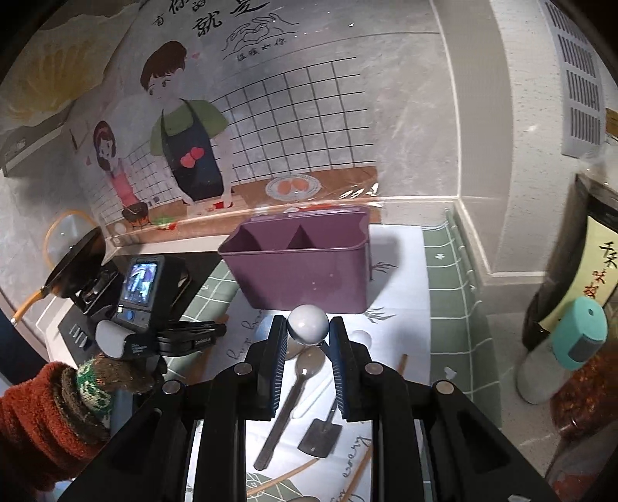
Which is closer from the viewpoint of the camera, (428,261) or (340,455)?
(340,455)

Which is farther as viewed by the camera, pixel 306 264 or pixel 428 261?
pixel 428 261

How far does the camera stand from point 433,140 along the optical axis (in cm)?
30.5

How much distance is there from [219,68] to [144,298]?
409mm

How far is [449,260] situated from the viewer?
0.314 metres

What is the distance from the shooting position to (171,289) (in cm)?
20.6

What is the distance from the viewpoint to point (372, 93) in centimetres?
28.8

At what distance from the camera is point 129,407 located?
0.153 metres

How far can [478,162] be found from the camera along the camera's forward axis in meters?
0.229

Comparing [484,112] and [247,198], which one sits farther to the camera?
[247,198]

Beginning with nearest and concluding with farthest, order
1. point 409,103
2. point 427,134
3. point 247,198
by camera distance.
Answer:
point 409,103 → point 427,134 → point 247,198

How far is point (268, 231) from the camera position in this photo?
0.340 metres

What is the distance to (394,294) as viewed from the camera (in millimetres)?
304

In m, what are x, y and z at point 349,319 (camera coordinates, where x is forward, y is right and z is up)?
(0.293, 0.053, -0.072)

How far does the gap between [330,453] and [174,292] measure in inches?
8.69

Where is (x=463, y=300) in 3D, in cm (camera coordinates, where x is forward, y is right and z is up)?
(25.6, 20.0, -4.9)

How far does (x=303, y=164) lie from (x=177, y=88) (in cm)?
33.4

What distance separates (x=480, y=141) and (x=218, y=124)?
1.470 feet

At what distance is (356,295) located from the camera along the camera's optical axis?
0.274 metres

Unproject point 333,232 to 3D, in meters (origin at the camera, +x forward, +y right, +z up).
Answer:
(0.311, 0.034, 0.039)

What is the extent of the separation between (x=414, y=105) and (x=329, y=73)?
0.141 metres

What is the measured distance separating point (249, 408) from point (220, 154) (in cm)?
49.0

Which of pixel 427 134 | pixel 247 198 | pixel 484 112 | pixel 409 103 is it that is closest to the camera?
pixel 484 112
